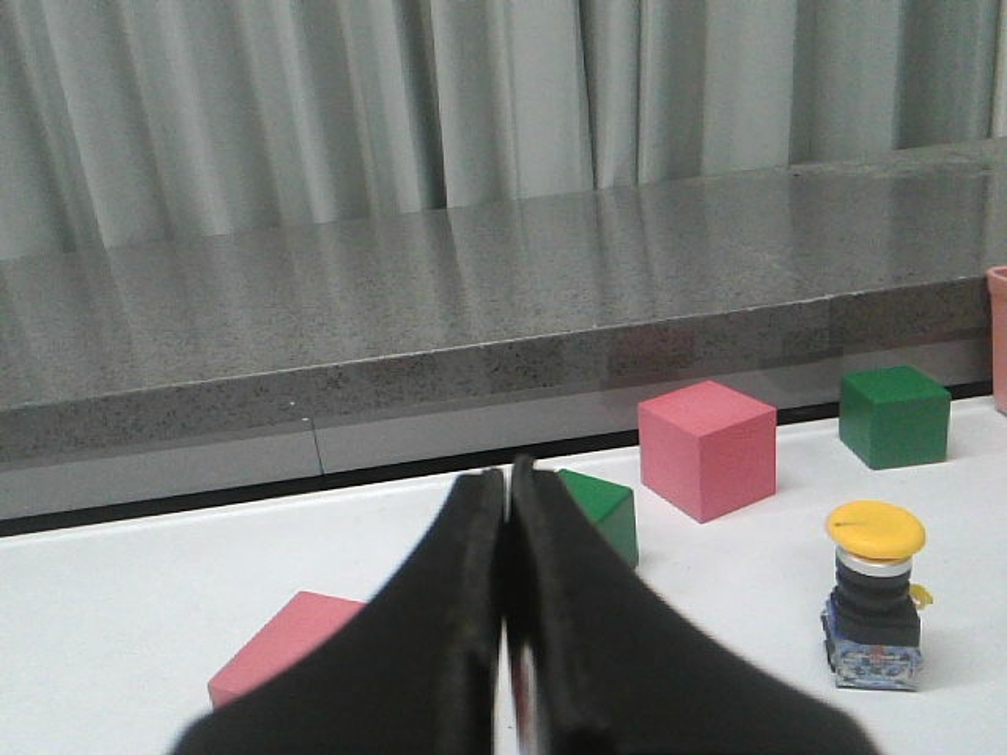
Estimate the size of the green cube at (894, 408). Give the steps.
Real size ≈ 6.7 cm
Opposite edges: (894, 367), (894, 466)
Size in the image = 466 - 367 = 99 px
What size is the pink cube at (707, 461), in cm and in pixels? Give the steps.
Real size ≈ 9.3 cm
Opposite edges: (707, 381), (707, 519)
Size in the image = 519 - 381 = 138 px
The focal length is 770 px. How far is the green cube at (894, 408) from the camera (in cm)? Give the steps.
Distance from the camera = focal length × real size / size in the image = 770 × 6.7 / 99 = 52.1 cm
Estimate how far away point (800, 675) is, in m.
0.35
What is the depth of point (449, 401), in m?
0.55
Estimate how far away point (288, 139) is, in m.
1.10
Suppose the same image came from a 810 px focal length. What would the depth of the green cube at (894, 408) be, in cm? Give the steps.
Distance from the camera = focal length × real size / size in the image = 810 × 6.7 / 99 = 54.8 cm
